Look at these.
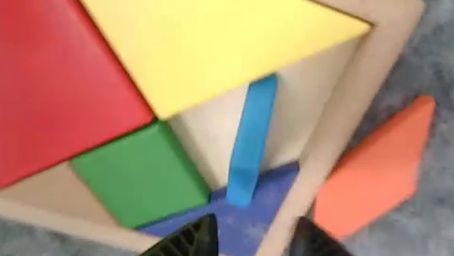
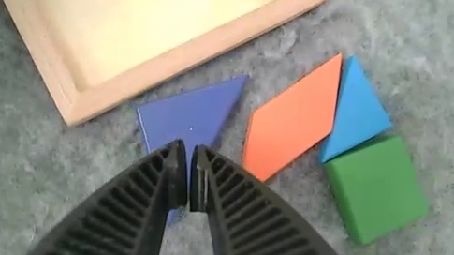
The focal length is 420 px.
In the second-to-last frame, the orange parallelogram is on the right.
